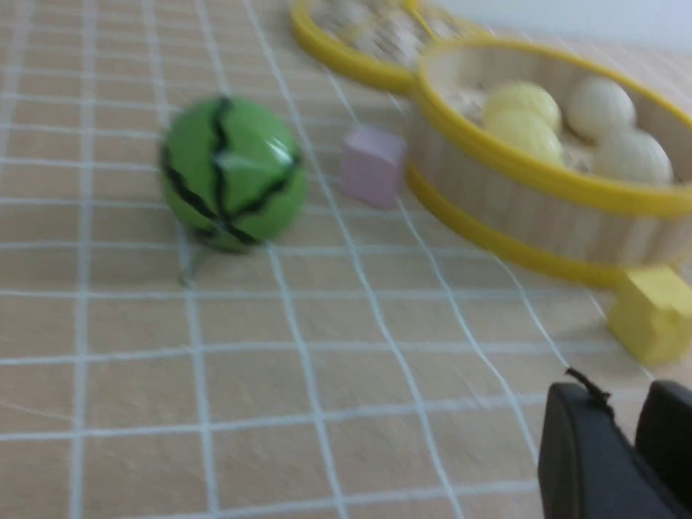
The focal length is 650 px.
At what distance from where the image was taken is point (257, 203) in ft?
1.02

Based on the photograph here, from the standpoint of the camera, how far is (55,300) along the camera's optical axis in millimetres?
294

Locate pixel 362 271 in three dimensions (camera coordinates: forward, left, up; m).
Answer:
(0.357, -0.009, -0.007)

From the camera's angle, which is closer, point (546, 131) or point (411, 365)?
point (411, 365)

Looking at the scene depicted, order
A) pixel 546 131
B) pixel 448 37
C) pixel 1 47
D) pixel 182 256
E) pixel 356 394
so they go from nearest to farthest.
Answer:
pixel 356 394 → pixel 182 256 → pixel 546 131 → pixel 1 47 → pixel 448 37

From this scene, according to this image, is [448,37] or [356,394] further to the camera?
[448,37]

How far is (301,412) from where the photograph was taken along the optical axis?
0.903 ft

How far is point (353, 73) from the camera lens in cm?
55.5

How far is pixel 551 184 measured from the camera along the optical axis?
0.36 m

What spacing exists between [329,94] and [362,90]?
0.122 ft

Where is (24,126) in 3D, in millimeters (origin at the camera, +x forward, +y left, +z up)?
(396, 191, 79)

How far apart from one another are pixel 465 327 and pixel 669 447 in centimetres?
23.9

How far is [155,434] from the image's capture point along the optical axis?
25.3cm

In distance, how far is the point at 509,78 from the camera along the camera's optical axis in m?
0.54

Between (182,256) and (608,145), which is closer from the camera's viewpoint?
(182,256)

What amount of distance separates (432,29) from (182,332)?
43.0 cm

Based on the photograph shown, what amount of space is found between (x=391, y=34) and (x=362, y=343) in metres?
0.36

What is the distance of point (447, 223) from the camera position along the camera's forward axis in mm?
410

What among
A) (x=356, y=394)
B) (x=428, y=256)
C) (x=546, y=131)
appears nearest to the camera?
(x=356, y=394)

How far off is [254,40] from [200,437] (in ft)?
1.38

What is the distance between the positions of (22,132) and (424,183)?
0.24m

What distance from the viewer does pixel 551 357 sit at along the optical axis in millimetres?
335

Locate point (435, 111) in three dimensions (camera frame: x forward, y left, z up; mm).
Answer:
(396, -55, 90)
